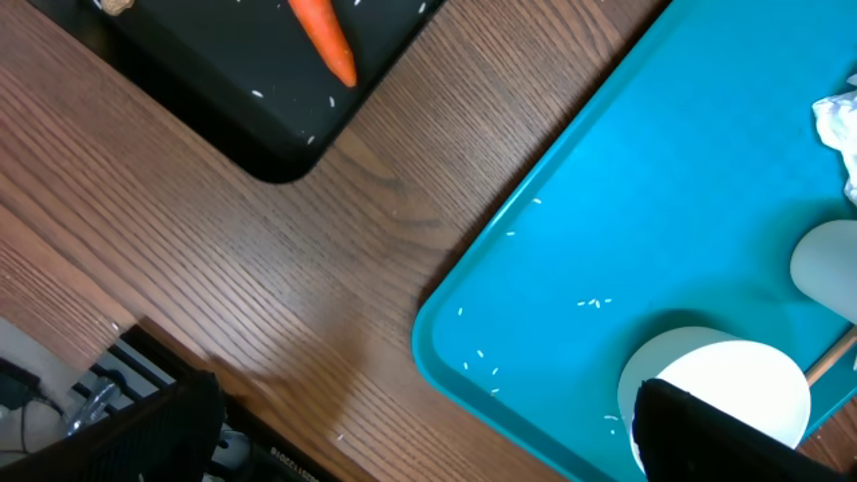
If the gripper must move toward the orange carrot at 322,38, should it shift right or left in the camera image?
Left.

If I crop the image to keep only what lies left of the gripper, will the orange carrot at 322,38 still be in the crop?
Yes.

